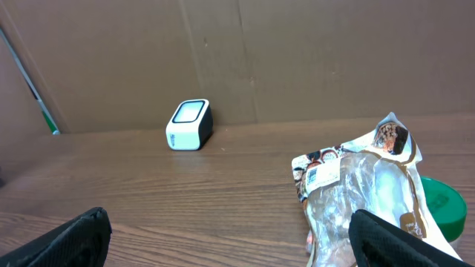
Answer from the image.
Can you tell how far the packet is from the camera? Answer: ~23.7 cm
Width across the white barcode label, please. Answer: ~4.3 cm
